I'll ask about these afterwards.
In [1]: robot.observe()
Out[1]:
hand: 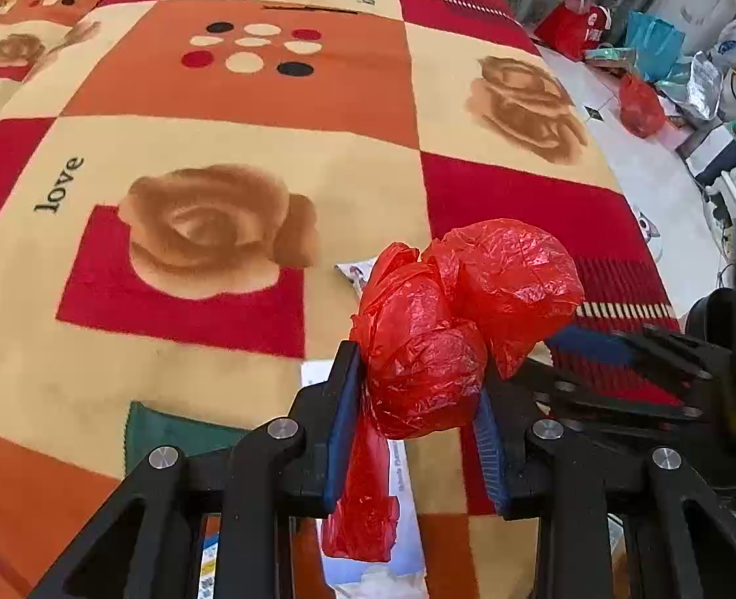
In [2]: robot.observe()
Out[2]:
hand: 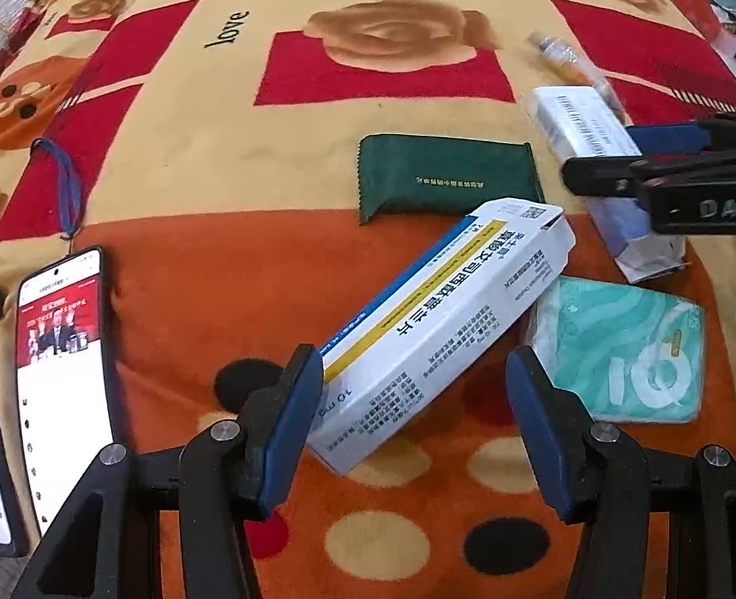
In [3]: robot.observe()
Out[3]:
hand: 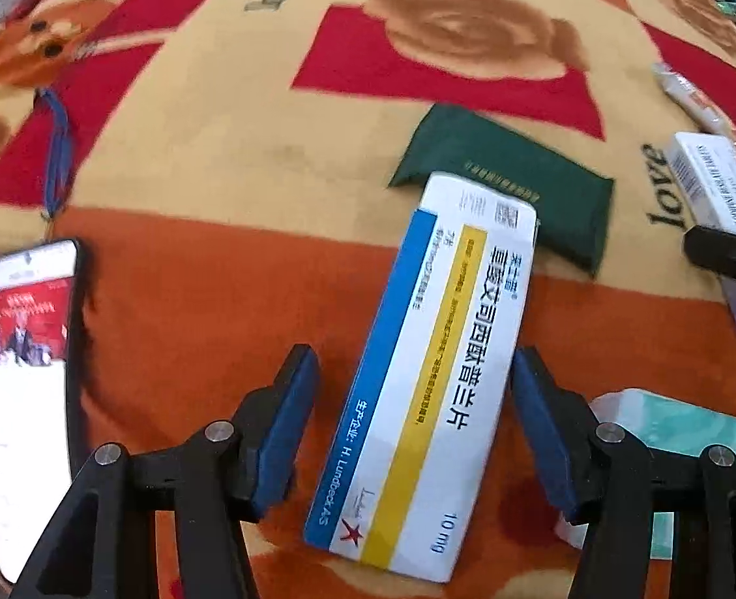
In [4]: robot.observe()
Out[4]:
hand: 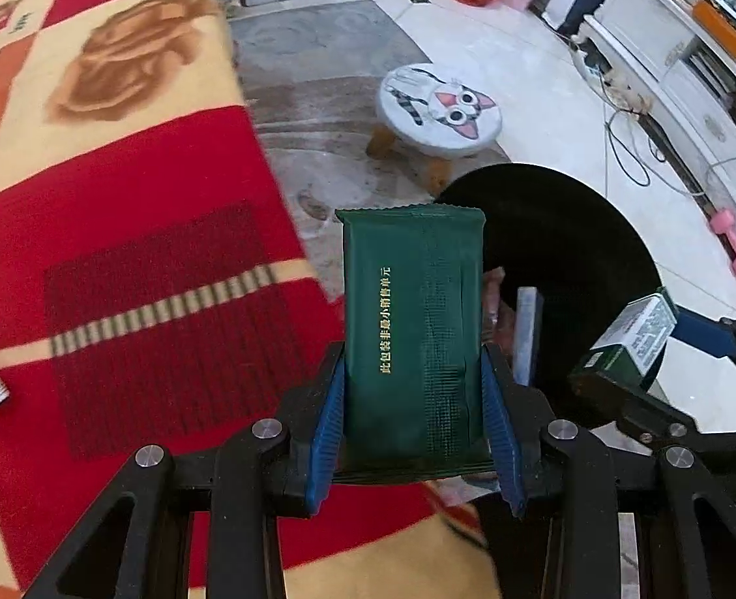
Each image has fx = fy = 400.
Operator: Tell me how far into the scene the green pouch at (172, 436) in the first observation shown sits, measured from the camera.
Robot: 0.173m
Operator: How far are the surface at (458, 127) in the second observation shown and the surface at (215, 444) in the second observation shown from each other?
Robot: 0.197m
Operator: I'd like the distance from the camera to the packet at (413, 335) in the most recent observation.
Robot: 0.113m
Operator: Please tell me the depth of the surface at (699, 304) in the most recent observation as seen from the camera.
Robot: 0.862m
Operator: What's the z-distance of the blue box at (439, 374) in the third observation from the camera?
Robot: 0.112m
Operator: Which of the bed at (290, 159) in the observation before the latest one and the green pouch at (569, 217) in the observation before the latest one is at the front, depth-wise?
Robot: The green pouch
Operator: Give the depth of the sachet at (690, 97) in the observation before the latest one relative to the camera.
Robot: 0.164m
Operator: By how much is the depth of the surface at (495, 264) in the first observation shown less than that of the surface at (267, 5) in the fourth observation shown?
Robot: 0.963m
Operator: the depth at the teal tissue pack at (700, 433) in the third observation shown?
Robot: 0.091m
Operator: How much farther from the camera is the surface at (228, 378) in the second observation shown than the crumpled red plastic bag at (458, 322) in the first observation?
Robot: 0.057m
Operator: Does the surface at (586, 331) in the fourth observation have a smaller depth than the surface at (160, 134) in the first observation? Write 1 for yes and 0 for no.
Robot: 0
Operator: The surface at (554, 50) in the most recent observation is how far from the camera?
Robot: 1.228m
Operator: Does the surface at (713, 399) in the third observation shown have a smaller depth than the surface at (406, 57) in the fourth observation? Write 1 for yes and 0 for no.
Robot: 1
